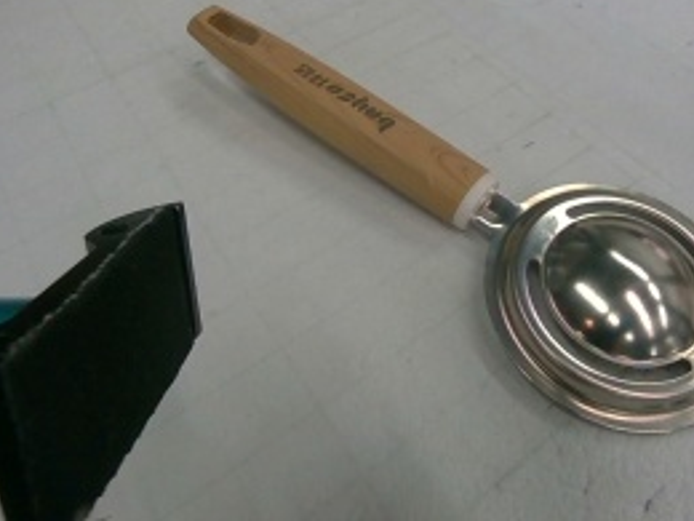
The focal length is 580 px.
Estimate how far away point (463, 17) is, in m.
0.240
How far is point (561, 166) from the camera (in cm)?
18.9
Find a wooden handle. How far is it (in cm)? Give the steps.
Pixel: (332, 105)
Endpoints: (321, 136), (356, 83)
Size in pixels = sqrt((356 - 321)^2 + (136 - 83)^2) = 64 px
Real size ≈ 2.0 cm
Distance from the camera = focal length * real size / size in pixels = 580 * 2.0 / 64 = 18.1 cm
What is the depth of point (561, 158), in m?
0.191
